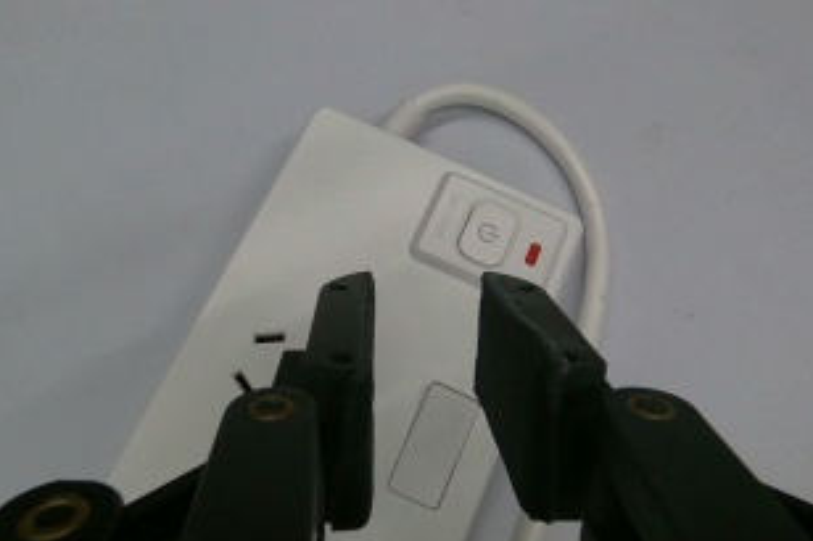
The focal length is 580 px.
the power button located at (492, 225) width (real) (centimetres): 1.3
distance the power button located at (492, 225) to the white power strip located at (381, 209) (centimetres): 3.1
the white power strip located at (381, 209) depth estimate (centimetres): 15.9
